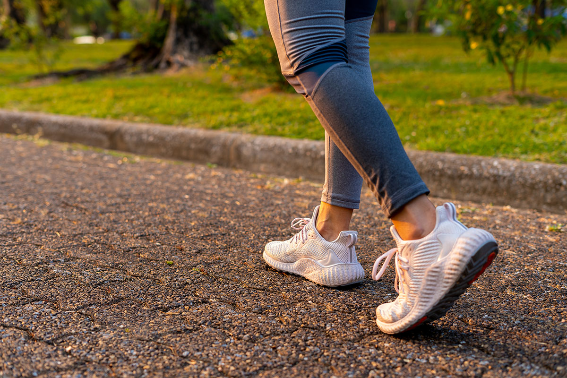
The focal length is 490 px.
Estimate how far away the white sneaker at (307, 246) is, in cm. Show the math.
Edges: (262, 253), (356, 254)
Real span across the line of sight ≈ 31.7 cm
Span in pixels = √((356 - 262)² + (254 - 253)²) = 94 px
Depth = focal length × real span / span in pixels = 490 × 31.7 / 94 = 165.2 cm
